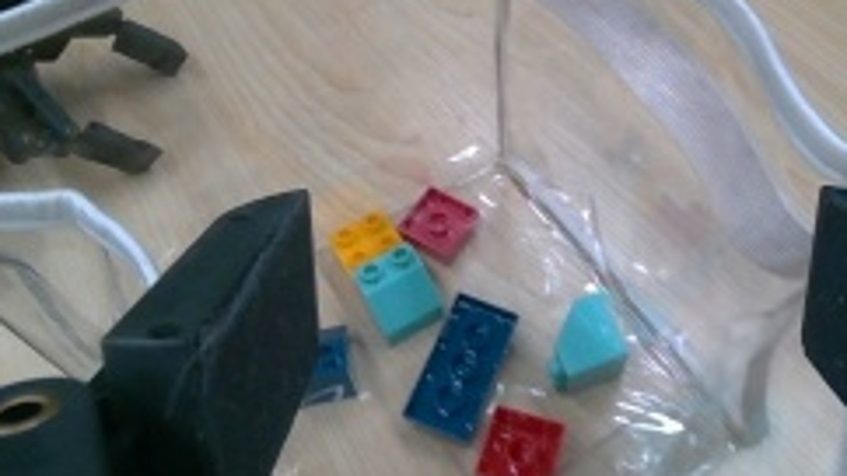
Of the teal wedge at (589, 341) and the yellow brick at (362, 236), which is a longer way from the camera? the yellow brick
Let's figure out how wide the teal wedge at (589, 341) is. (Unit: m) 0.029 meters
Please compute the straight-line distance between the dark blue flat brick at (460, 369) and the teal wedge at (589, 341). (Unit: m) 0.061 meters
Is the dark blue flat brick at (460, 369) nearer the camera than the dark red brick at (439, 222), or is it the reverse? the dark blue flat brick
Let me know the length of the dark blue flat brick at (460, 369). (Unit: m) 0.064 meters
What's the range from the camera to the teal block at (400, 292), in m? 0.361 meters
